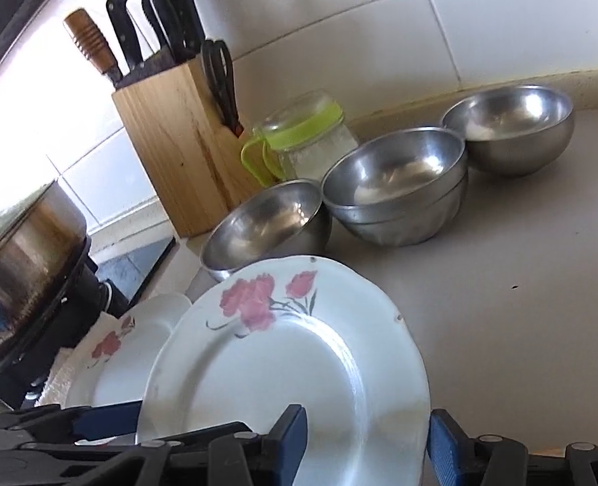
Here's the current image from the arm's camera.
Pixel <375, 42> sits 429 millimetres from the camera.
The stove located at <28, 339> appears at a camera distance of 414 millimetres.
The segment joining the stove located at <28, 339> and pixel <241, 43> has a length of 420 millimetres.
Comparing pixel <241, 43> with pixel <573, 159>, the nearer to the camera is pixel <573, 159>.
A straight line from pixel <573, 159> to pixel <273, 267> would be 283 millimetres long.
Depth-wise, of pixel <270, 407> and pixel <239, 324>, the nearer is pixel <270, 407>.
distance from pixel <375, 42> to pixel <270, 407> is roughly 399 millimetres
